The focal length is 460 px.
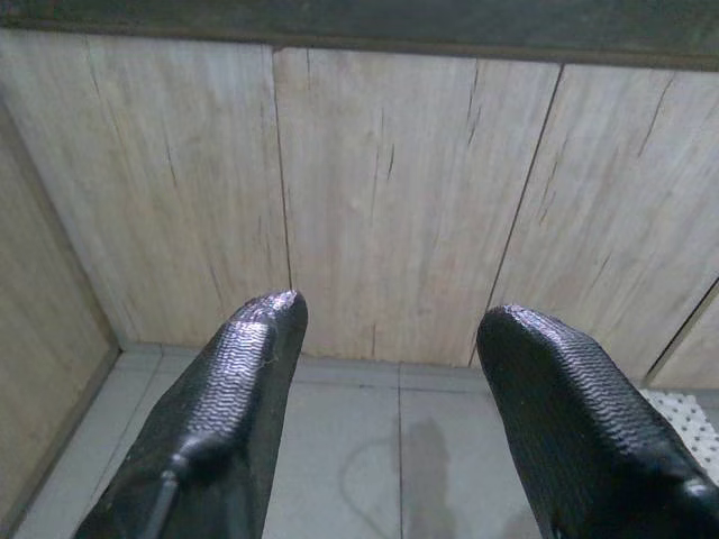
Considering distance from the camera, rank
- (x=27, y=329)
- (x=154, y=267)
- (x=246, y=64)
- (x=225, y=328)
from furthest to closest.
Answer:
(x=154, y=267)
(x=27, y=329)
(x=246, y=64)
(x=225, y=328)

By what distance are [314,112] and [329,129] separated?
0.120 ft

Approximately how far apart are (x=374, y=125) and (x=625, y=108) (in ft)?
1.224

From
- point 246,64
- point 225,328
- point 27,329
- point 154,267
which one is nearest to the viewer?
point 225,328

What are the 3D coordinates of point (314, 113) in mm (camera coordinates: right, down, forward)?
(-73, -241, 699)

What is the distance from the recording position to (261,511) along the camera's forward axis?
7.0cm

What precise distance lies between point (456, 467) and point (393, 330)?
1.098 feet

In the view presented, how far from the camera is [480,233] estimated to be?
2.801 ft

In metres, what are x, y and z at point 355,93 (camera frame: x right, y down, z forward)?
(-0.009, -0.263, 0.674)

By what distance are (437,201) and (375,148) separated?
0.151 m

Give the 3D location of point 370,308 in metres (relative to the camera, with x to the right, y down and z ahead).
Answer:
(0.019, 0.085, 1.034)

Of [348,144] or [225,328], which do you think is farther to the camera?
[348,144]

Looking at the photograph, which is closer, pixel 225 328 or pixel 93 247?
pixel 225 328

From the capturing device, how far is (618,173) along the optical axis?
2.459ft

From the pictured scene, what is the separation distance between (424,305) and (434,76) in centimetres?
51.6

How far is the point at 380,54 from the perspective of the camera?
2.072ft

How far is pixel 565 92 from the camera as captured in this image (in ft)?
2.155

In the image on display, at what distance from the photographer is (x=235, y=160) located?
30.23 inches

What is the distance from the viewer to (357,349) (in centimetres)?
117.1

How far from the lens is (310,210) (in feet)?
2.743

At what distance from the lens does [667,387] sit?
44.76 inches

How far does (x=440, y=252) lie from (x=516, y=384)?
821mm
